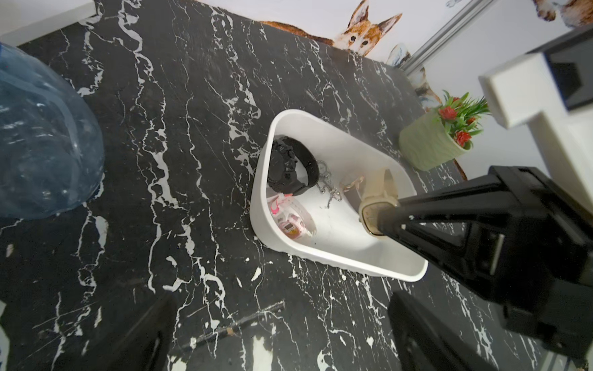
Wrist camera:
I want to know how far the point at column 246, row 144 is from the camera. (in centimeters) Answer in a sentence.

From the lens, the point at column 246, row 144 is about 29.8 cm away.

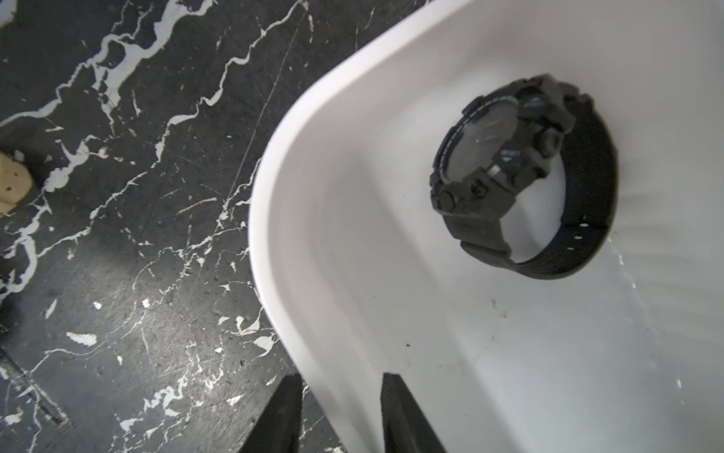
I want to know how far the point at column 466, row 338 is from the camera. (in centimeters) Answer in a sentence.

From the lens, the point at column 466, row 338 is about 15.5 cm away.

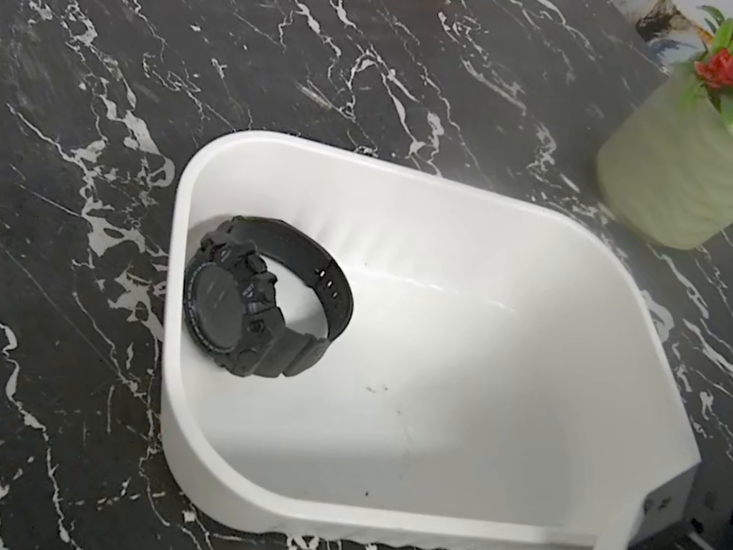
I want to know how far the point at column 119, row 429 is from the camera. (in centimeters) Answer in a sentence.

From the lens, the point at column 119, row 429 is about 24.7 cm away.

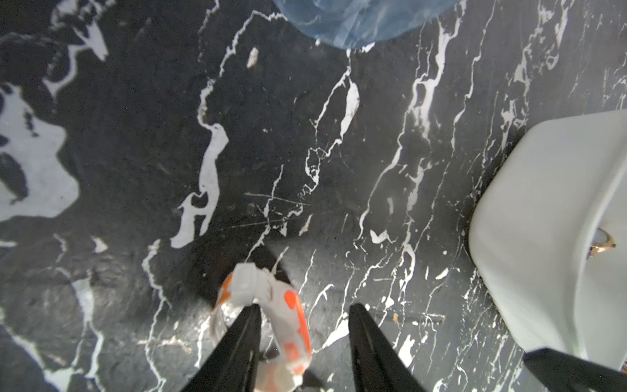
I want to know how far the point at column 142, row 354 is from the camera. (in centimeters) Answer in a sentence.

From the lens, the point at column 142, row 354 is about 9.4 cm away.

